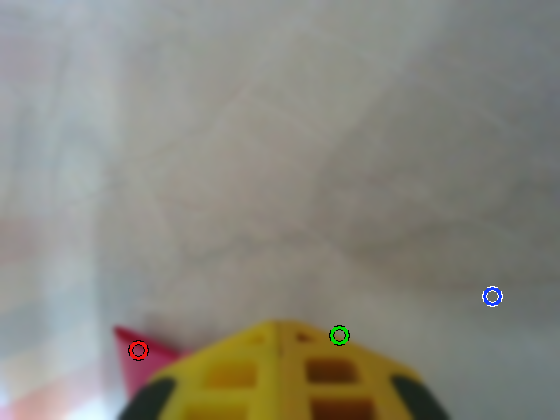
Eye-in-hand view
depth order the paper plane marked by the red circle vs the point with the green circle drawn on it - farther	The paper plane marked by the red circle
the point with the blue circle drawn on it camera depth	7.0 centimetres
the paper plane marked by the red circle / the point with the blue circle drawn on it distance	13.2 centimetres
